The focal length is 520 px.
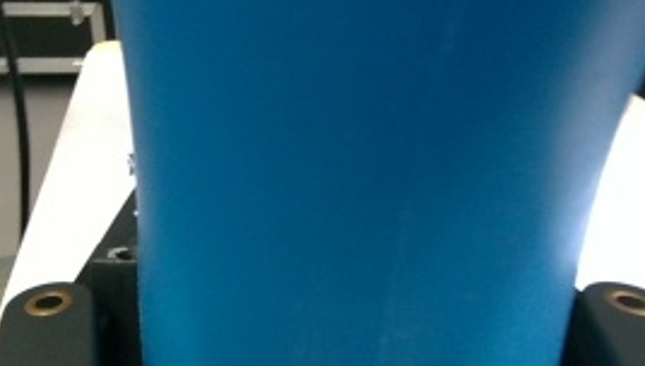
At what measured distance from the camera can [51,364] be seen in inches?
2.28

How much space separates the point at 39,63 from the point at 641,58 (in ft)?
6.812

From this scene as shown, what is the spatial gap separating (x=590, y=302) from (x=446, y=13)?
0.055 meters

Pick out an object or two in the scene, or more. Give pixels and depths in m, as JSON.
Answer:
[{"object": "blue bottle", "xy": [374, 169], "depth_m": 0.048}]

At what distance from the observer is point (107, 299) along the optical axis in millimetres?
78

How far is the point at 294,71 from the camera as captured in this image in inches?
1.72

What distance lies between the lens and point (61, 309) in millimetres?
69

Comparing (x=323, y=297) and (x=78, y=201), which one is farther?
(x=78, y=201)

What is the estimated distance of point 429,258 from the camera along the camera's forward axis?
0.053m

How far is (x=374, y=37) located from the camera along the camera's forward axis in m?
0.042

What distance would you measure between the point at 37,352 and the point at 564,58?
0.211 feet

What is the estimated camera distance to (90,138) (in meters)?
0.386

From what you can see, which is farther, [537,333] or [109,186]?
[109,186]

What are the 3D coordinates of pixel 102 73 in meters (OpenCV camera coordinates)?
(-0.219, -0.109, 0.495)

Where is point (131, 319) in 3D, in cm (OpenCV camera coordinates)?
(-3.0, 2.1, 7.9)

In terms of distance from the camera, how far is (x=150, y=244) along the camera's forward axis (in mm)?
61

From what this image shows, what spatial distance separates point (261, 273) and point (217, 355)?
1.4 cm

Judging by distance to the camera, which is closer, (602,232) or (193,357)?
(193,357)
